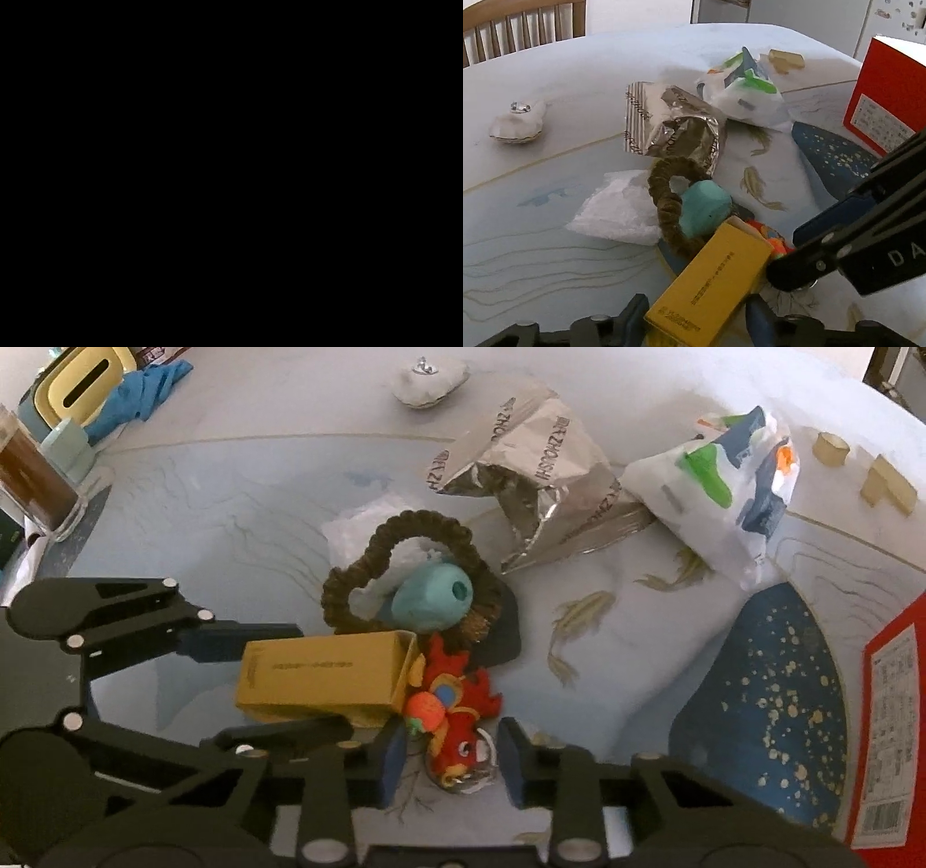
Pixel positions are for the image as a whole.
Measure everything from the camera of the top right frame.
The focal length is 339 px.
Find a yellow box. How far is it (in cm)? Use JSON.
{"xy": [710, 295], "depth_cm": 13.8}
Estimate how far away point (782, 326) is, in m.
0.10
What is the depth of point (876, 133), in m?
0.30
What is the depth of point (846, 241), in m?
0.12
